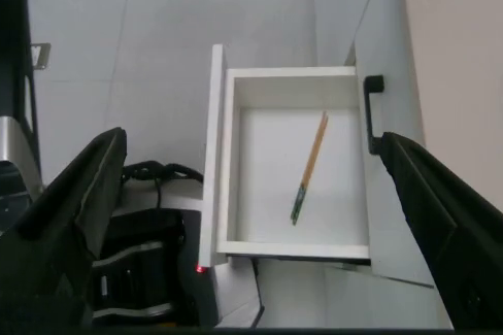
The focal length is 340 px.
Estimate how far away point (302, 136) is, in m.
0.74
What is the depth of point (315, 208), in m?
0.69
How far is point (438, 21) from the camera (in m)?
0.32
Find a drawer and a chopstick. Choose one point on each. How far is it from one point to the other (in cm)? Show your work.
Drawer: pixel (269, 102), depth ≈ 70.7 cm
Chopstick: pixel (325, 114), depth ≈ 72.3 cm
Offset across the image ≈ 12.4 cm
Depth offset = 72.3 - 70.7 = 1.6 cm
Straight-line distance = sqrt(offset across the image^2 + depth offset^2) = sqrt(12.4^2 + 1.6^2) = 12.5 cm
